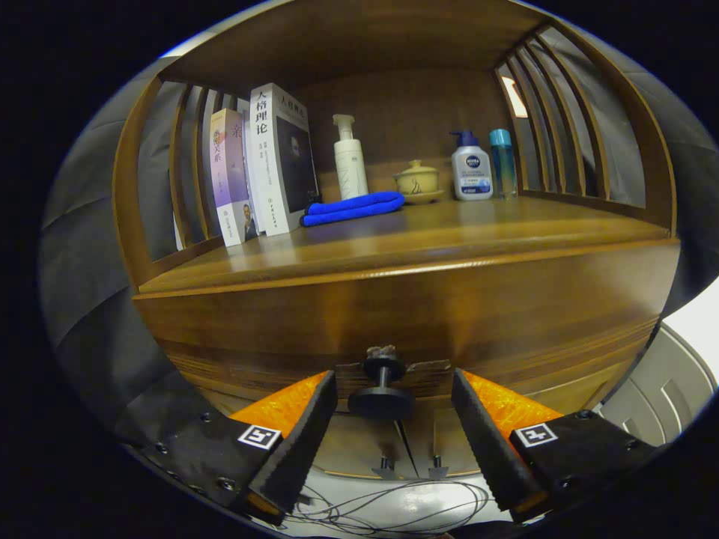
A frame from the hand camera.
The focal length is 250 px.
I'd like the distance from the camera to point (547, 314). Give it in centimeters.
~11.2 cm
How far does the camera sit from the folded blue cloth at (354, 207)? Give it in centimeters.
~30.5 cm
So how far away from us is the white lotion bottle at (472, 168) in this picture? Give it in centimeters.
~31.3 cm
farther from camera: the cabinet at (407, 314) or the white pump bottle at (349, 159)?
The white pump bottle
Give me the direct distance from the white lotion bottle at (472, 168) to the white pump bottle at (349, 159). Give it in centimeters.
~18.5 cm
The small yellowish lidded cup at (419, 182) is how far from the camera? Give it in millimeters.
~334 mm
